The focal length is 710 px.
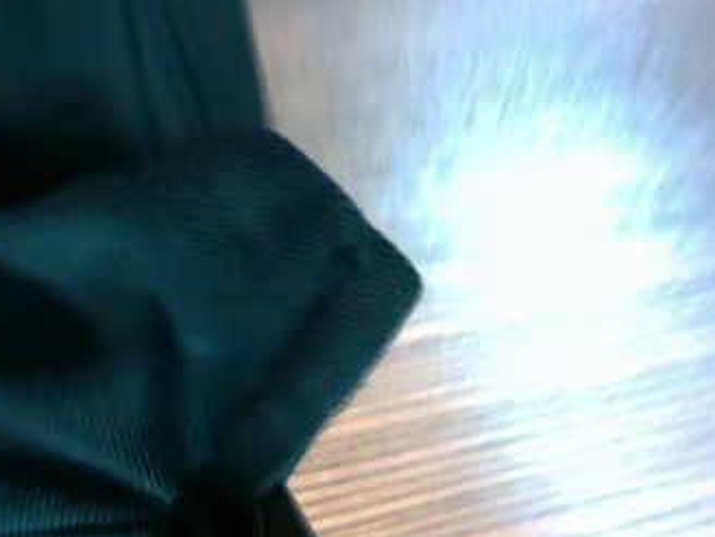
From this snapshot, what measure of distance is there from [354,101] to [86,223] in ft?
0.22

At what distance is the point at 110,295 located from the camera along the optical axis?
6.56 inches

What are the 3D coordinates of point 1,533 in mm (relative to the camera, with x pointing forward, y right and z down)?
(181, -97, 72)

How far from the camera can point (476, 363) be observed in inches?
8.68

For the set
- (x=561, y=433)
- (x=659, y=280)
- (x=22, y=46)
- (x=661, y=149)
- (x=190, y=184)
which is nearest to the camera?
(x=22, y=46)

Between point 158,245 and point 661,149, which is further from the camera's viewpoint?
point 661,149

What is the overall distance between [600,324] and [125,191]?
14.7 centimetres

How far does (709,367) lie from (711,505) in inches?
3.22

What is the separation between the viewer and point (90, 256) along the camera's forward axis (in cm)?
15.9

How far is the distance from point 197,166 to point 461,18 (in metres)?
0.07

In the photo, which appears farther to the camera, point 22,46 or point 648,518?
point 648,518

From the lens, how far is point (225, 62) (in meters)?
0.15

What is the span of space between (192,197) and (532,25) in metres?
0.09

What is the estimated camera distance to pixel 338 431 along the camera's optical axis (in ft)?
0.72

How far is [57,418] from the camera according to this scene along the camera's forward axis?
0.17m

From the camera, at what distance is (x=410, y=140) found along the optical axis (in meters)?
0.17

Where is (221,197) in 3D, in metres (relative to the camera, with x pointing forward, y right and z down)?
(0.160, -0.032, -0.016)

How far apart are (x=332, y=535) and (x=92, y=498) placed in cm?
9.7

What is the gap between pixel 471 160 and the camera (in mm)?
180

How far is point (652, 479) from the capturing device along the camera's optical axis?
281 millimetres

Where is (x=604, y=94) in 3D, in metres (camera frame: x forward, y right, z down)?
(0.180, 0.058, -0.042)

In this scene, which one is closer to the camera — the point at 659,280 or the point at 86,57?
the point at 86,57

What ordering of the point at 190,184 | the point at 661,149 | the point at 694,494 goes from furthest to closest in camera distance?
the point at 694,494, the point at 661,149, the point at 190,184
